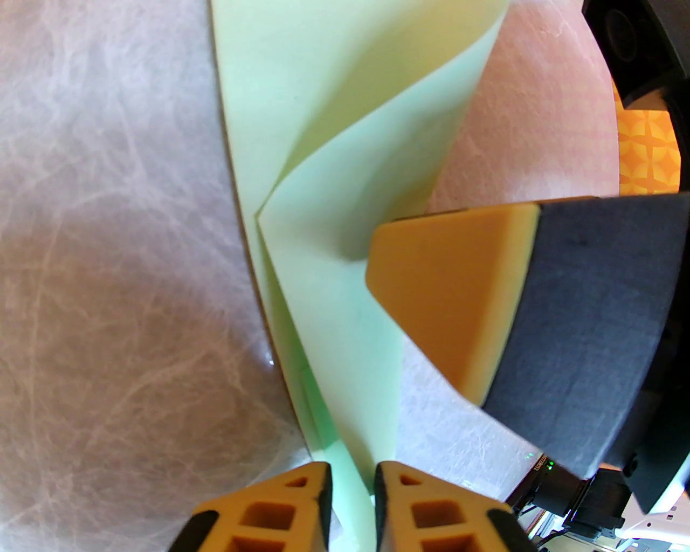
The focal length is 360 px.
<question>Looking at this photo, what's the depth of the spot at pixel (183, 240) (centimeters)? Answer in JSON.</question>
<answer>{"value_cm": 6.6}</answer>
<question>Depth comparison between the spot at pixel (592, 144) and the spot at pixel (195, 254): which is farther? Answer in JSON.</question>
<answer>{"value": "spot at pixel (592, 144)"}</answer>
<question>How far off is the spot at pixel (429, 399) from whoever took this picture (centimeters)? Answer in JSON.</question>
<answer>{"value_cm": 13.5}</answer>
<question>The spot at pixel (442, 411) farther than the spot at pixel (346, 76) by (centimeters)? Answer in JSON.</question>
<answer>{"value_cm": 6.6}</answer>
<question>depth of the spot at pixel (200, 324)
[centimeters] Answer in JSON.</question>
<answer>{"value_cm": 7.2}</answer>
